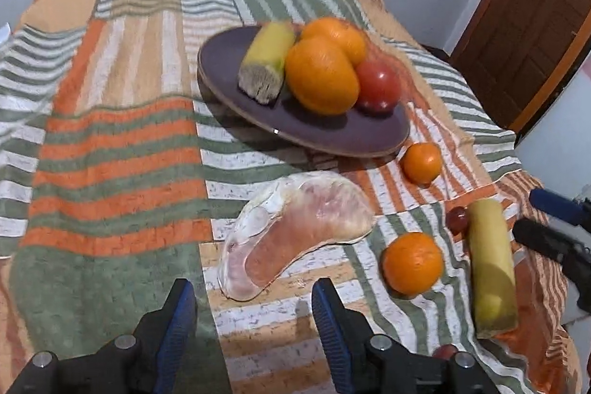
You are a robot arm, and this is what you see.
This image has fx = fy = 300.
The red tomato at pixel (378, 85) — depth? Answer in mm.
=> about 216 millimeters
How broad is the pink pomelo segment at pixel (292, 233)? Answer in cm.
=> about 4.3 centimeters
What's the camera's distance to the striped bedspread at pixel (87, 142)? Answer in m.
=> about 0.174 meters
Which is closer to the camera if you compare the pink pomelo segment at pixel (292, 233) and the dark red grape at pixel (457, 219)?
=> the pink pomelo segment
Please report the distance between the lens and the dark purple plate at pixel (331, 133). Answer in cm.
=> about 21.3 centimeters
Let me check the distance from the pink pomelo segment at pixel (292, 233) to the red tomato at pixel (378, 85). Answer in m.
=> about 0.157 meters
